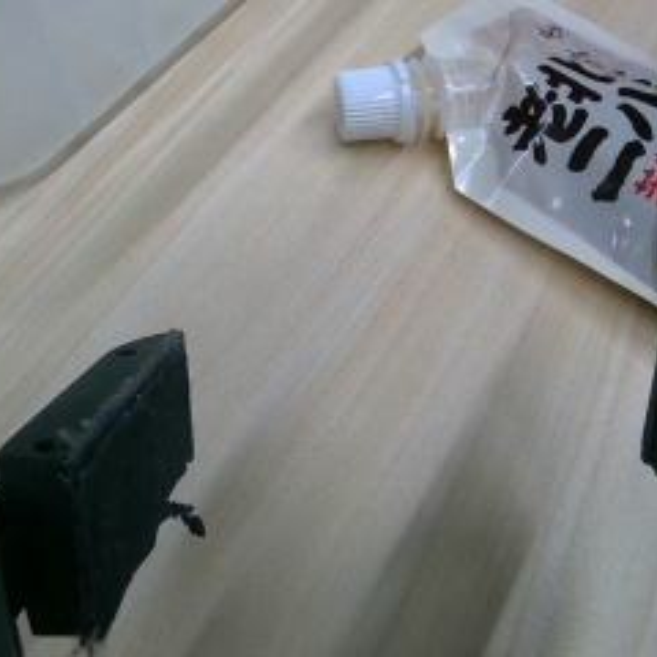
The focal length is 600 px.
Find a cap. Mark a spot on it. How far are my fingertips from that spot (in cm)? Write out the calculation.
Where the fingertips would meet: at (418, 368), depth ≈ 11.4 cm
Cap: at (373, 88), depth ≈ 14.8 cm
Forward = object depth − fingertip depth = 14.8 − 11.4 = 3.4 cm
Right of the fingertips ≈ -0.8 cm
Down from the fingertips ≈ -6.7 cm
Distance = √(forward² + right² + down²) = √(3.4² + (-0.8)² + (-6.7)²) = 7.6 cm
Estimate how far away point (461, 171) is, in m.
0.15
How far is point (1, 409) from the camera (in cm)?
11.9
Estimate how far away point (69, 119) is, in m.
0.14
